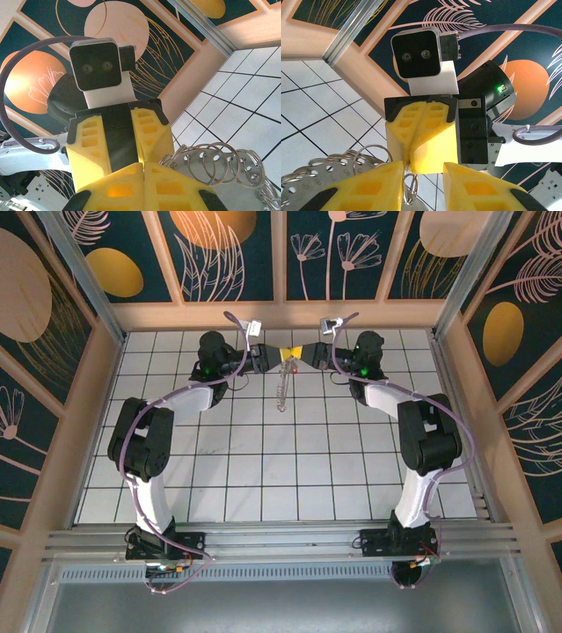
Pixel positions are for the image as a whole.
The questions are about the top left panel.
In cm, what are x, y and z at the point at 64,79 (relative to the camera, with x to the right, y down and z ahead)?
(-10.2, -3.8, 23.2)

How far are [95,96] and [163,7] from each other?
63.6 centimetres

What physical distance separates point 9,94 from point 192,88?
762 mm

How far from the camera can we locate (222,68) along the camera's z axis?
662 millimetres

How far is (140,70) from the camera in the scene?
0.722 m

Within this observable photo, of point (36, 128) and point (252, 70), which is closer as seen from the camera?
point (252, 70)

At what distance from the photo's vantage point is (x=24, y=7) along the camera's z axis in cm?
62.6

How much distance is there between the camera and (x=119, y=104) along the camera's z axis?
0.171 metres

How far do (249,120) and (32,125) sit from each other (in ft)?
2.619

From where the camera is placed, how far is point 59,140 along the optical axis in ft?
1.051

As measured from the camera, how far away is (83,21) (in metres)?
0.658

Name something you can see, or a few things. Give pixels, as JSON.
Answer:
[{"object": "plate", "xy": [246, 198]}, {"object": "keyring", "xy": [219, 162]}]

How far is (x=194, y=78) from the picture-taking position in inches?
29.27

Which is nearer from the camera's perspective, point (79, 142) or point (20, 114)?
point (79, 142)

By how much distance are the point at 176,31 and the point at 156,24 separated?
0.281 feet

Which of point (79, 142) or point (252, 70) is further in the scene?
point (252, 70)

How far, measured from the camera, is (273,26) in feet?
1.531

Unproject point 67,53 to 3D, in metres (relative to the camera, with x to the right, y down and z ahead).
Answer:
(-0.288, -0.213, 0.681)
